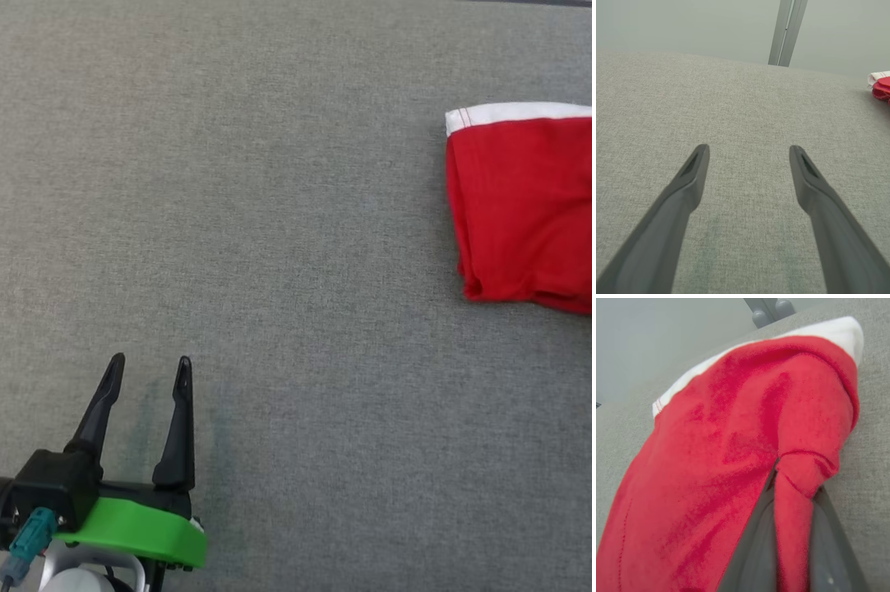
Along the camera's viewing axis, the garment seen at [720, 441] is 11.9 cm out.
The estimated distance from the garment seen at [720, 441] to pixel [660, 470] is 3.9 cm.
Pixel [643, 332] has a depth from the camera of 64.4 cm.
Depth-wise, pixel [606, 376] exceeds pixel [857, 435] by 78.3 cm.
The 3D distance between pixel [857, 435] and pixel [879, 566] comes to 6.6 cm.
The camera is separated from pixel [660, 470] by 12.6 cm.
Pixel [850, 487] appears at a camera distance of 9.7 cm.
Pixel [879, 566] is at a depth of 7.9 cm.
